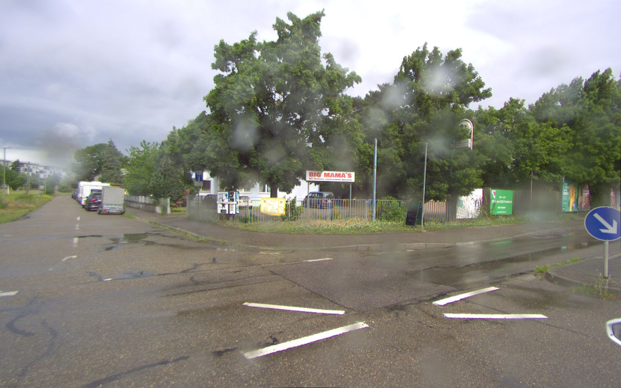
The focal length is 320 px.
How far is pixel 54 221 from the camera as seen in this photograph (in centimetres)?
1690

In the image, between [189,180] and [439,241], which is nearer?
[439,241]

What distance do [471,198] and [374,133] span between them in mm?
6878

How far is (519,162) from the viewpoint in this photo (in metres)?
20.5

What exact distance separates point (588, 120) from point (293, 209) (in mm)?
26938

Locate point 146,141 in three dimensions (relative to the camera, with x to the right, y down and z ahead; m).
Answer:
(-17.28, -5.44, 33.00)

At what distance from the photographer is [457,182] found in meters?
15.8

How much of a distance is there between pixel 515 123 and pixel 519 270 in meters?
21.3

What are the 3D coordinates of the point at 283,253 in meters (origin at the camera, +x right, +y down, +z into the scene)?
(-1.41, 2.65, 15.43)

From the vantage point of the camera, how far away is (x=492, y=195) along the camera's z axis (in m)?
19.8

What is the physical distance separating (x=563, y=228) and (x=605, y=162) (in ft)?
89.9

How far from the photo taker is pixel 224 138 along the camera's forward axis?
49.7ft

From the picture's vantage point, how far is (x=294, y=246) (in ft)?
32.4

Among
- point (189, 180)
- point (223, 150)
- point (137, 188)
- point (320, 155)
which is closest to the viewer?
point (223, 150)

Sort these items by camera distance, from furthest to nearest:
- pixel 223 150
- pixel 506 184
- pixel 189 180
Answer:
pixel 506 184 > pixel 189 180 > pixel 223 150

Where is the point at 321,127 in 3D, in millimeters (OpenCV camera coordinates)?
(530, -3826, 18512)

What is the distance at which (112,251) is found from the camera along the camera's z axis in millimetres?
8706

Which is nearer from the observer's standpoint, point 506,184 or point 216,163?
point 216,163

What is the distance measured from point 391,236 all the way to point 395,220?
3.35 metres

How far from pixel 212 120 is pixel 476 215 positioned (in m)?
14.9

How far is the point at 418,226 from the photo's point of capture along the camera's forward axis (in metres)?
13.1

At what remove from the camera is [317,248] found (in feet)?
30.8
